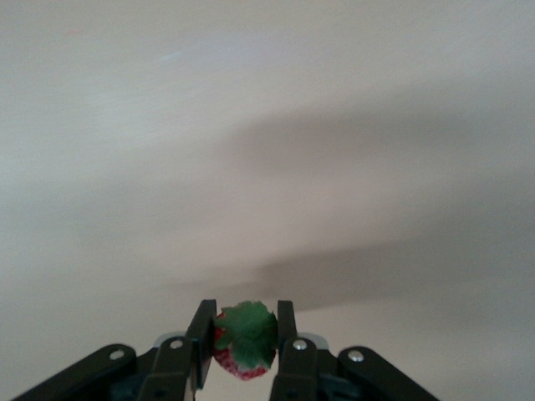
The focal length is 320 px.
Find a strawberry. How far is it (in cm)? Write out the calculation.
Position in the image: (246, 327)
Opposite edges: (245, 302), (245, 379)
Apparent span = 379 - 302 = 77 px
Physical span ≈ 3.1 cm
Depth = focal length × physical span / apparent span = 320 × 3.1 / 77 = 12.9 cm
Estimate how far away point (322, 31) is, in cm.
15.8
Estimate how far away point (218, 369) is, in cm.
21.6
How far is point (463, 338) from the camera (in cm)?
19.8
